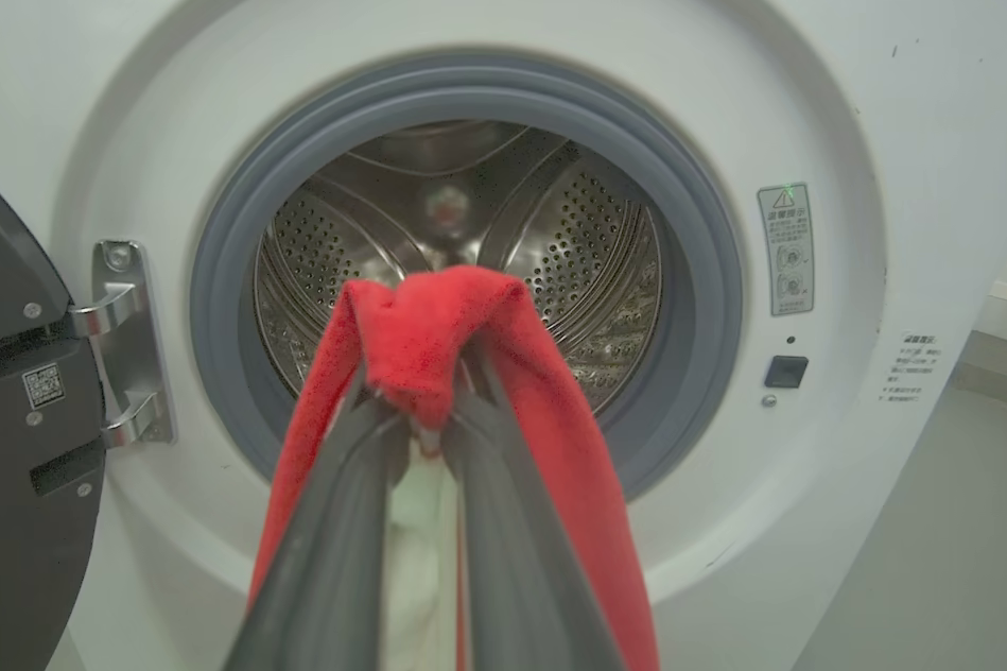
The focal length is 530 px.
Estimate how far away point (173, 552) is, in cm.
38.2
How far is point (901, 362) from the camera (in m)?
0.310
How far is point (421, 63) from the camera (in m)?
0.267
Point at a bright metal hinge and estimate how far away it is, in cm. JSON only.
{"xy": [114, 322], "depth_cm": 29.7}
